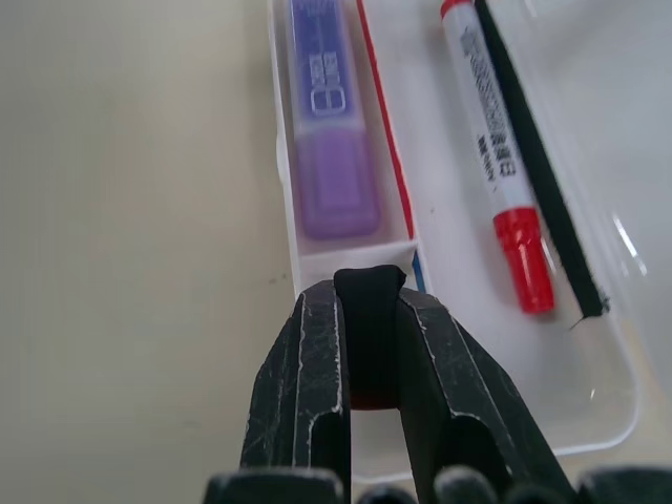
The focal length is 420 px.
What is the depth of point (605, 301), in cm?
11.9
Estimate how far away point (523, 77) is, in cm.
15.2
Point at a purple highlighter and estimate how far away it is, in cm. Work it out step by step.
Pixel: (334, 162)
Opposite edges: (293, 122), (361, 113)
Size in the image = √((361 − 293)² + (122 − 113)²) = 69 px
Physical size ≈ 2.4 cm
Distance = focal length × physical size ÷ size in the image = 420 × 2.4 ÷ 69 = 14.6 cm
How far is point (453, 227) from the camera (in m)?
0.140
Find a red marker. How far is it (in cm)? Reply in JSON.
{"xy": [502, 168], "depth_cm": 13.8}
